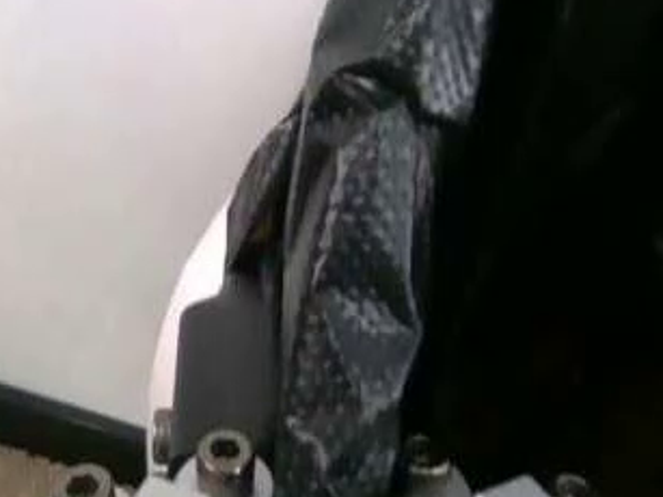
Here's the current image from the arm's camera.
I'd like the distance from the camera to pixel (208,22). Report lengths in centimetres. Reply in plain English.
The range from the camera to pixel (208,22) is 41.0 centimetres.
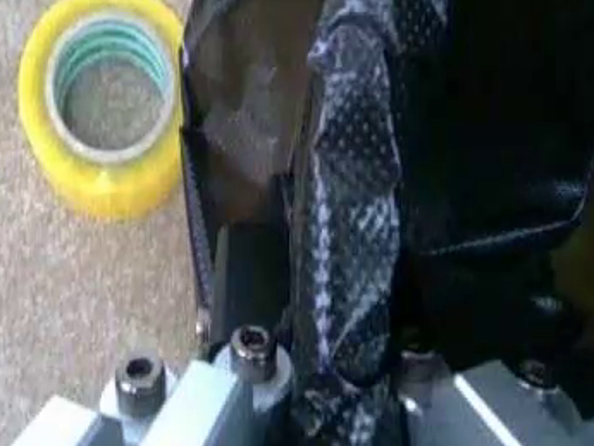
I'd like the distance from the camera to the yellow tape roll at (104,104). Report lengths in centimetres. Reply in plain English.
The range from the camera to the yellow tape roll at (104,104) is 40.4 centimetres.
